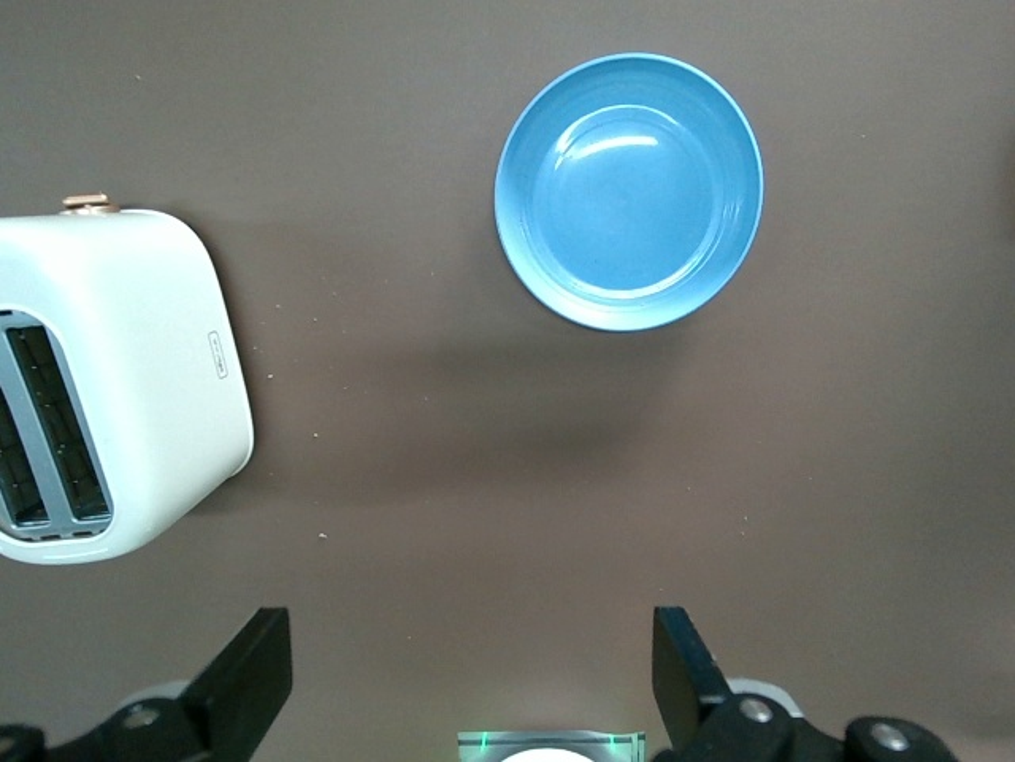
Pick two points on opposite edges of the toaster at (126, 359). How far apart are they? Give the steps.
True span ≈ 24.2 cm
Endpoints: (126, 210), (126, 551)
Apparent span = 551 - 210 = 341 px
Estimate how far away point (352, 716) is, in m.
0.641
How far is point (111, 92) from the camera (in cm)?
47.1
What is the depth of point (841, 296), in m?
0.495
